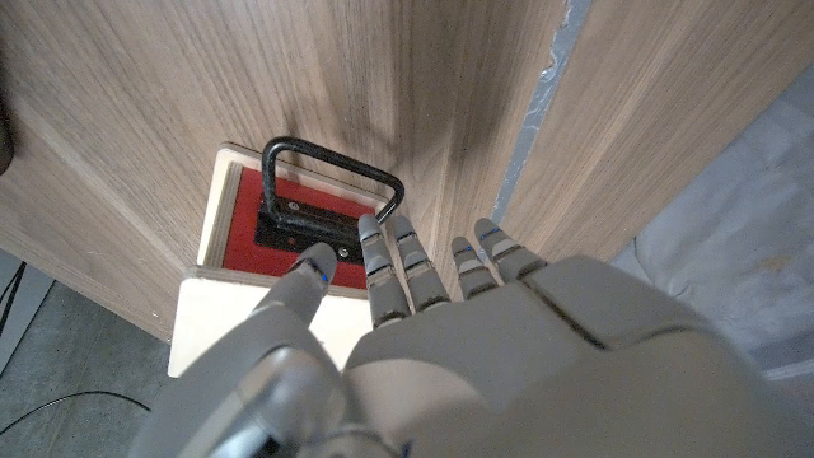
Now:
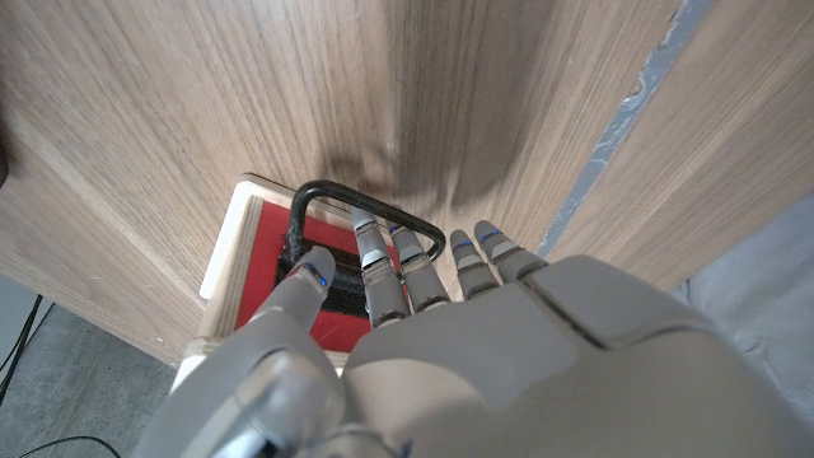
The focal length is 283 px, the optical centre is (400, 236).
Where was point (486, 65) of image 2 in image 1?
[419, 46]
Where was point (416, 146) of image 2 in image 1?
[370, 119]
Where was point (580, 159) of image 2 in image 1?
[515, 126]
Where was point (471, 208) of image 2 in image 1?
[426, 174]
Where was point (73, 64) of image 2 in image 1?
[69, 55]
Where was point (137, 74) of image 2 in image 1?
[125, 62]
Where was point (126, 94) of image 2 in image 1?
[116, 80]
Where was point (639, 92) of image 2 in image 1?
[552, 65]
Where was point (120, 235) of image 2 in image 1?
[114, 210]
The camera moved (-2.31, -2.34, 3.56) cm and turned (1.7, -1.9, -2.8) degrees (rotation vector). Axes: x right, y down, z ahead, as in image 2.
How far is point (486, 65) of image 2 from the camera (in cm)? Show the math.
Match in image 1: (419, 46)
Lens distortion: small, but non-square pixels can throw off triangulation
Depth by eye ~ 15.7 cm
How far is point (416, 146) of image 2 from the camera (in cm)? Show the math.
Match in image 1: (370, 119)
Lens distortion: small, but non-square pixels can throw off triangulation
Depth by eye ~ 18.8 cm
